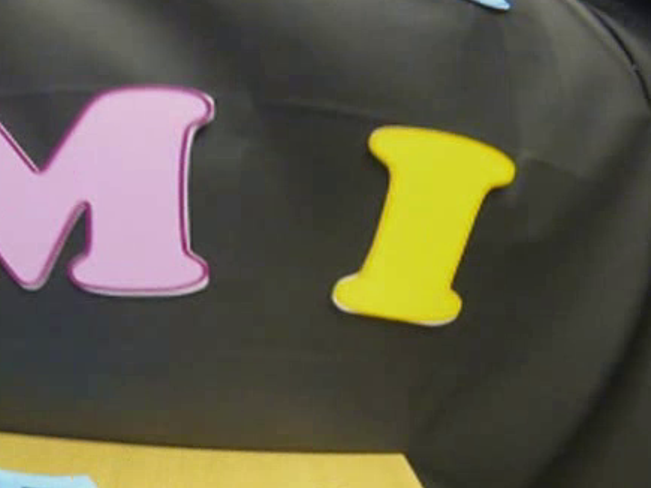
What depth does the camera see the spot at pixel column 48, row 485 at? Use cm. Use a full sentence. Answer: The spot at pixel column 48, row 485 appears at a camera distance of 42.2 cm.
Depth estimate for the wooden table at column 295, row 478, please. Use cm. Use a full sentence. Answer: Relative to the camera, the wooden table at column 295, row 478 sits at a depth of 60.8 cm.
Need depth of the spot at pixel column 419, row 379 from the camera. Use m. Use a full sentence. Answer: Measured from the camera, the spot at pixel column 419, row 379 is 0.639 m away.
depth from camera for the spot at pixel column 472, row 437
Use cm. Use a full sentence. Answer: The distance between the lens and the spot at pixel column 472, row 437 is 70.0 cm.
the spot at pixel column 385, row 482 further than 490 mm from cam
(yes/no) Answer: Yes
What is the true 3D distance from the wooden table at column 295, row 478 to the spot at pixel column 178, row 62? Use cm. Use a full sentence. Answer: The spot at pixel column 178, row 62 lies at a distance from the wooden table at column 295, row 478 of about 66.2 cm.
